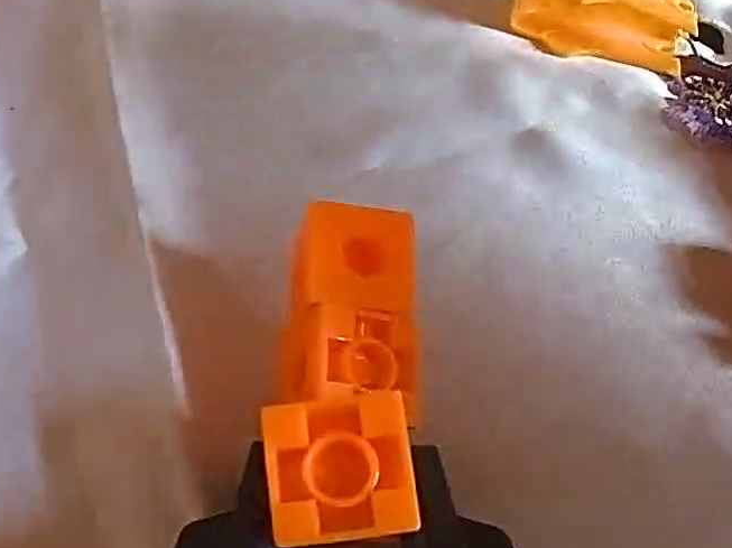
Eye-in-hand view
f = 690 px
gripper opening for the orange block at (334, 456): 0.8 inches
the orange block at (334, 456) or the white embroidered cloth at (5, 154) farther away: the white embroidered cloth
dist the orange block at (334, 456) to the white embroidered cloth at (5, 154): 5.2 inches
